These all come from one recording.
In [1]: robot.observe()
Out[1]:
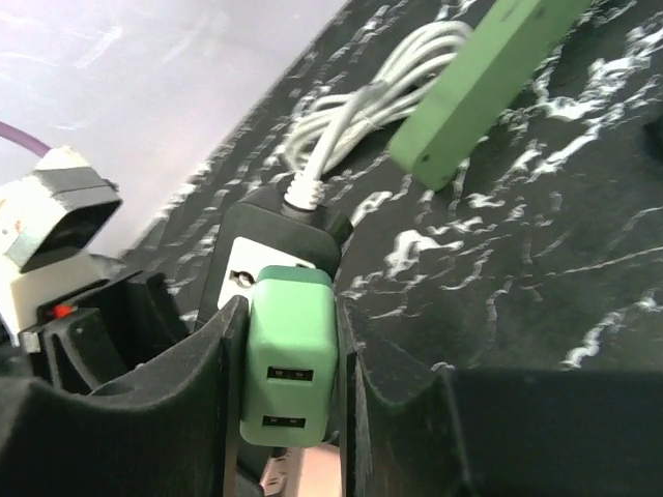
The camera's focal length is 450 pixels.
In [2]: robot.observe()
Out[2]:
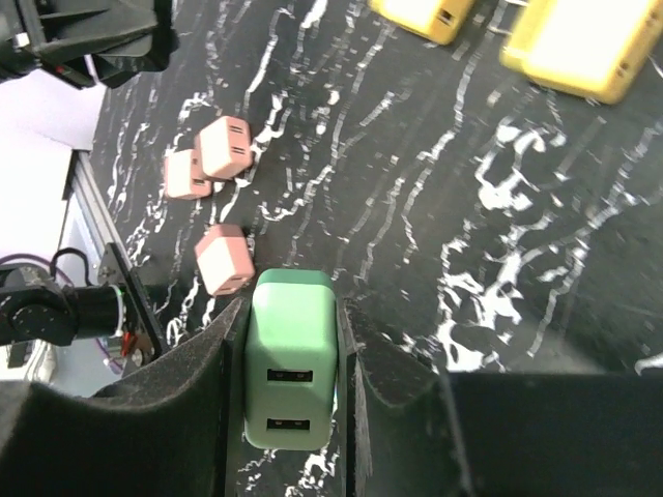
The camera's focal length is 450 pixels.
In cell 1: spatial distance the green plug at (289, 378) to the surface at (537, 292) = 20.4 cm
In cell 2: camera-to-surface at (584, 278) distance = 19.0 cm
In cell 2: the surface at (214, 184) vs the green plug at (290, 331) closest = the green plug at (290, 331)
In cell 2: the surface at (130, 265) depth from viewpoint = 55.3 cm
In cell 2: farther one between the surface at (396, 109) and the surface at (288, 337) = the surface at (396, 109)
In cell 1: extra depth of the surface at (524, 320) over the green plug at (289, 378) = 15.3 cm
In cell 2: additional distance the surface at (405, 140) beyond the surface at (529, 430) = 22.5 cm
